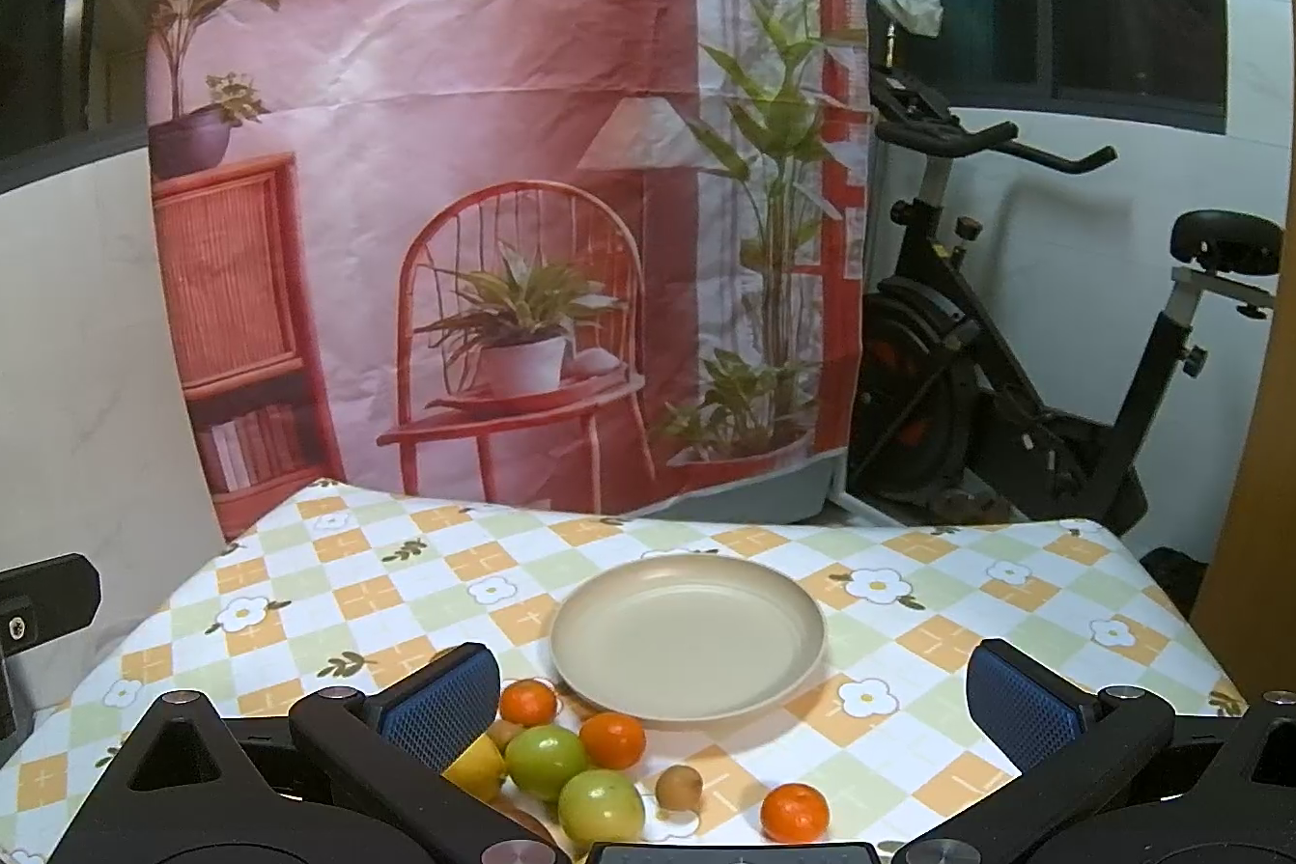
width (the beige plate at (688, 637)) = 20 centimeters
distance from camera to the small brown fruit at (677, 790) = 37 centimeters
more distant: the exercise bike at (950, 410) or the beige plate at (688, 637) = The exercise bike
